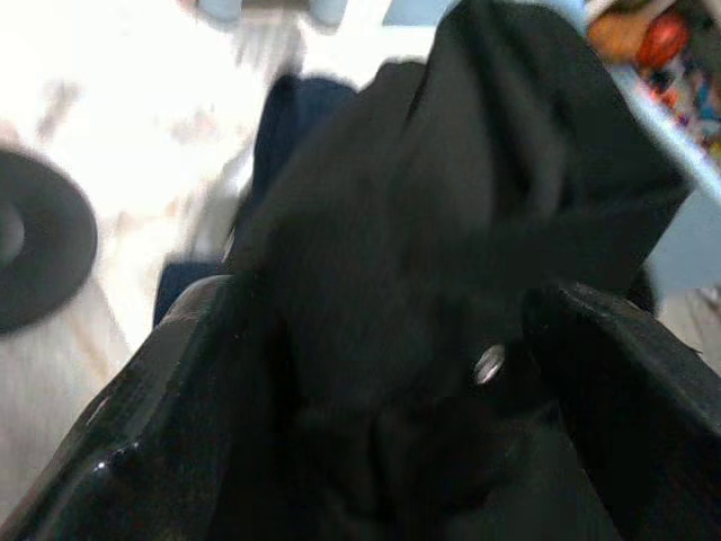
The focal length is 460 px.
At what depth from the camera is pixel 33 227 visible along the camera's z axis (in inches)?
25.60

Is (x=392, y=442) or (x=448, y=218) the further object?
(x=448, y=218)

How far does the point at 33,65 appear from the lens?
2.366 ft

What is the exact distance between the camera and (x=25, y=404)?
0.602 m

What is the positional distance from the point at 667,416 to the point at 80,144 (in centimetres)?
85.3

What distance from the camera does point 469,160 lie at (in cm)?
17.0

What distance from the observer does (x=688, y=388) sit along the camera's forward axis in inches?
2.49

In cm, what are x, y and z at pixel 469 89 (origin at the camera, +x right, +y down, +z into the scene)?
(4.3, -7.4, 18.2)

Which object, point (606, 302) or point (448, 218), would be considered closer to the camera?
point (606, 302)

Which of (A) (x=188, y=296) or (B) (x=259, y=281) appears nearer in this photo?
(A) (x=188, y=296)

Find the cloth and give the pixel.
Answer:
(452, 227)

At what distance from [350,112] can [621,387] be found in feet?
0.404

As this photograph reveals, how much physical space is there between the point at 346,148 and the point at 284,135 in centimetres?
2.3

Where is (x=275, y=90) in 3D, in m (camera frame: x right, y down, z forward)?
(-0.033, -0.069, 0.172)

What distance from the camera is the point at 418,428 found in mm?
116

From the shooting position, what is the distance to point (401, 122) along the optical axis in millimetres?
164

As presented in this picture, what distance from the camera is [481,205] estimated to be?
162 mm

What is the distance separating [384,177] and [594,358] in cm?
9.0
